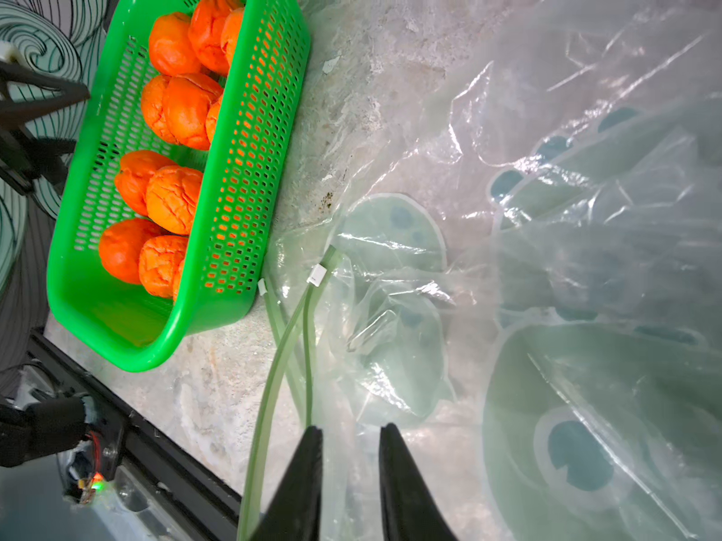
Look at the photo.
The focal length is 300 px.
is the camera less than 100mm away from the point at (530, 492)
no
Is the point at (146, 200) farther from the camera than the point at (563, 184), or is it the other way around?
point at (146, 200)
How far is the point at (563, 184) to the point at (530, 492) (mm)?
171
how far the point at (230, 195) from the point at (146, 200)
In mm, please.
125
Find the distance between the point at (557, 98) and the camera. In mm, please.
203
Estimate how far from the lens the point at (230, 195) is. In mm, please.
228
